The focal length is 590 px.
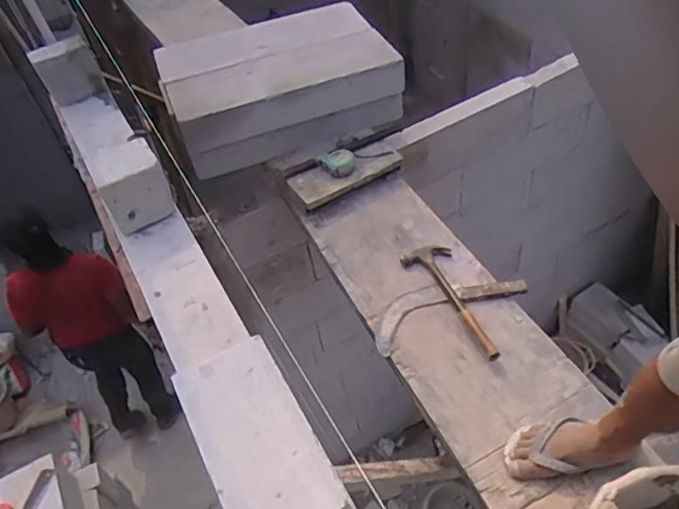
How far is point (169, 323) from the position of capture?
0.803 metres

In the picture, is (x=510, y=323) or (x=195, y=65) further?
(x=195, y=65)

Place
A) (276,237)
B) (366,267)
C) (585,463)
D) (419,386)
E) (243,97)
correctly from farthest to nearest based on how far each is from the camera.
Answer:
(276,237) → (243,97) → (366,267) → (419,386) → (585,463)

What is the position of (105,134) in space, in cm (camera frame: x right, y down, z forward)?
(-46.9, -24.0, 120.8)

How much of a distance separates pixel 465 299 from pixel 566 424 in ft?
1.187

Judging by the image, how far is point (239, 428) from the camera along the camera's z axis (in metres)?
0.571

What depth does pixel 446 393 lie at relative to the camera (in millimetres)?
1164

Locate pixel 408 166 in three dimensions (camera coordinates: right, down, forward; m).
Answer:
(0.241, -0.306, 2.038)

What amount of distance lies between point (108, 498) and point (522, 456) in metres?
2.063

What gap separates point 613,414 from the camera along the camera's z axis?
923 mm

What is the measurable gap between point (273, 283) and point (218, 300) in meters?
1.159

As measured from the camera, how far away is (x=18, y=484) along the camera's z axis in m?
2.212

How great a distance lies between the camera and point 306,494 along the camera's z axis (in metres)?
0.519

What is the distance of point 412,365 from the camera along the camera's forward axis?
1235 mm

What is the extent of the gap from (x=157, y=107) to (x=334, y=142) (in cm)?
133.5

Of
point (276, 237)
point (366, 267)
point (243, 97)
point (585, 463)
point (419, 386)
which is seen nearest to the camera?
point (585, 463)

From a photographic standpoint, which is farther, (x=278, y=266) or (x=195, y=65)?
(x=278, y=266)

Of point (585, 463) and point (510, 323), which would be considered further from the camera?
point (510, 323)

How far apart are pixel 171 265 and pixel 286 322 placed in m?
1.327

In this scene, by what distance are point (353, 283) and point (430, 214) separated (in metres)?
0.315

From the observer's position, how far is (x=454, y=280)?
4.401ft

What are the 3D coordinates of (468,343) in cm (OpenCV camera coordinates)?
(27.9, 19.3, 125.7)

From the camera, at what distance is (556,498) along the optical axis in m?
0.998
